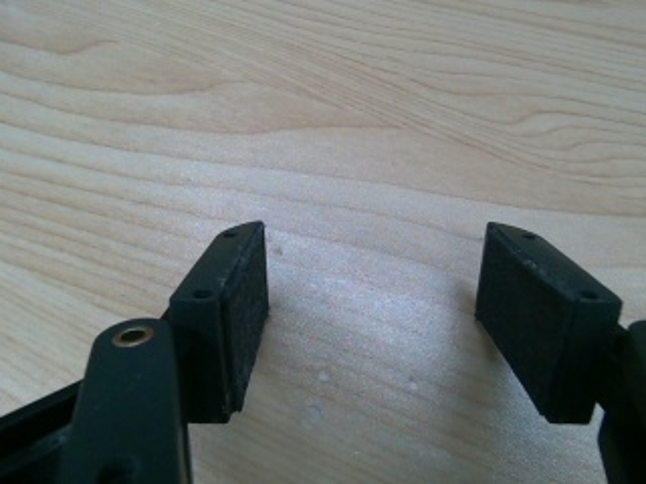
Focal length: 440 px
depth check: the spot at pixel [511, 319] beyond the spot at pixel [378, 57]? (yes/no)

No

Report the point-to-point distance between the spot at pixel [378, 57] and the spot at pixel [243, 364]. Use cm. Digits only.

12.3

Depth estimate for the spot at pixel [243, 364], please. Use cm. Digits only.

8.0

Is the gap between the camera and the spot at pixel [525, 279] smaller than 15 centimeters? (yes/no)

Yes

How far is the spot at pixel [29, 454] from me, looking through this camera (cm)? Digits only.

6.1

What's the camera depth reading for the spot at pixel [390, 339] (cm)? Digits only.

11.1

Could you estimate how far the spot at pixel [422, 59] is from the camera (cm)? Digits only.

15.6

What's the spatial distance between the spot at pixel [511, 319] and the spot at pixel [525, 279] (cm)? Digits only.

0.9

